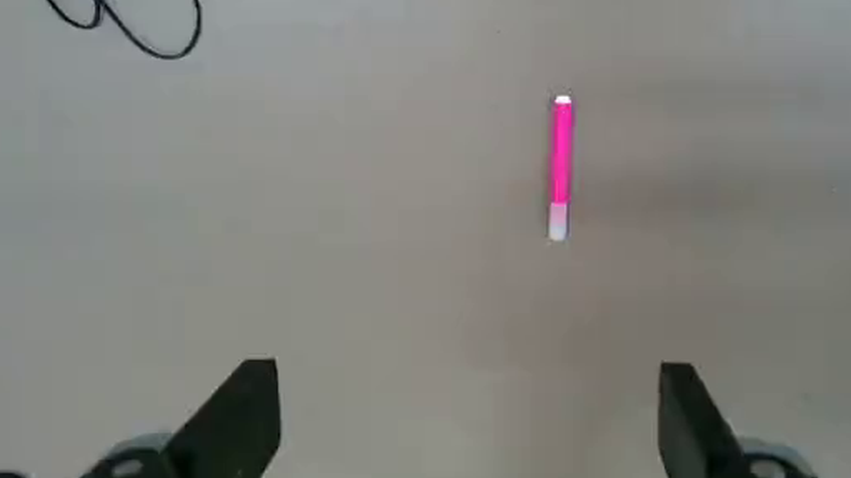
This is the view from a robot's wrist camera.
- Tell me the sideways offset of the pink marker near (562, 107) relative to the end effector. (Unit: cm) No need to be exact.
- 5 cm right
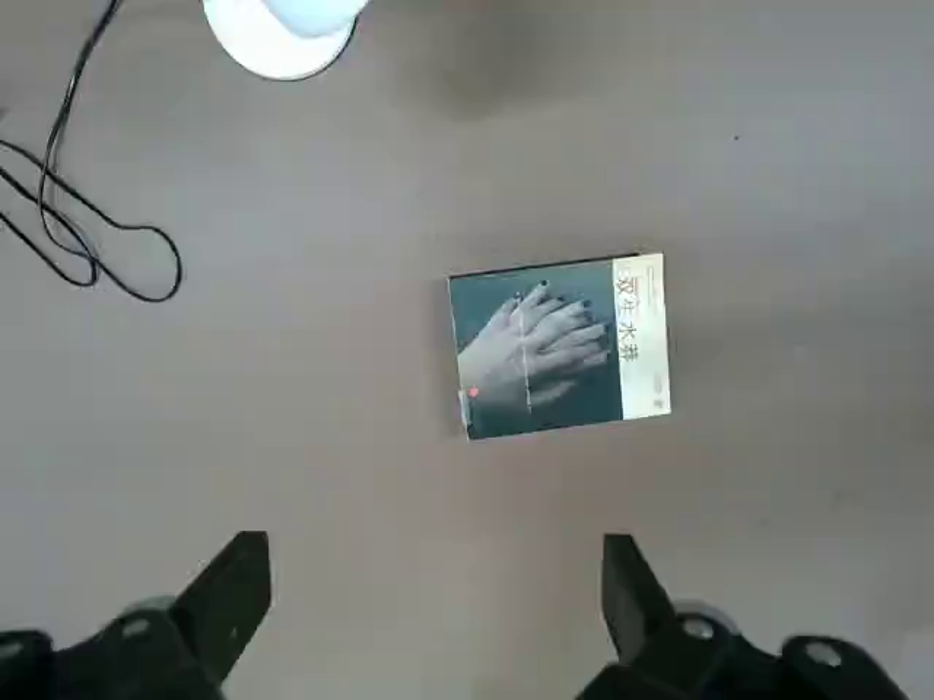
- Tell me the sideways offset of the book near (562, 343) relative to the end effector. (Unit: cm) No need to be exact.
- 9 cm right
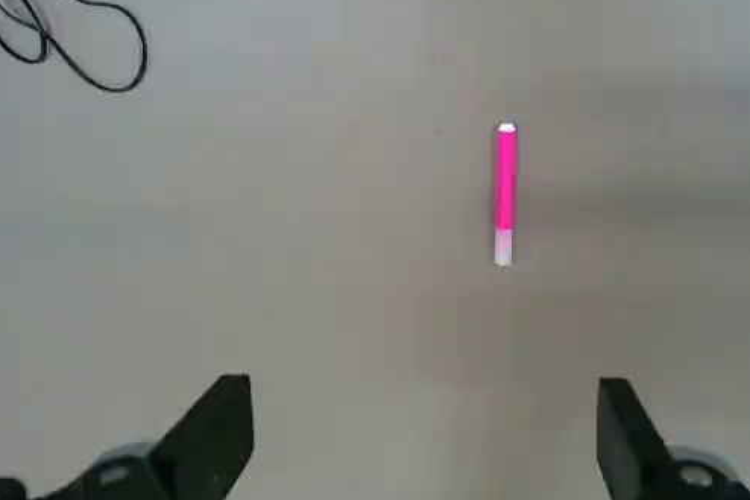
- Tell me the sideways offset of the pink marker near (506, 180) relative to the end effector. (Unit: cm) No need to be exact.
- 4 cm right
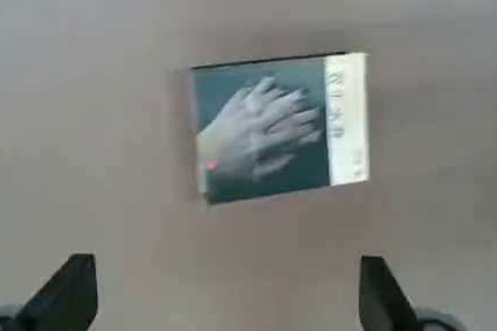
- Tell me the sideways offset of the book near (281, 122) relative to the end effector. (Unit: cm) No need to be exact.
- 3 cm right
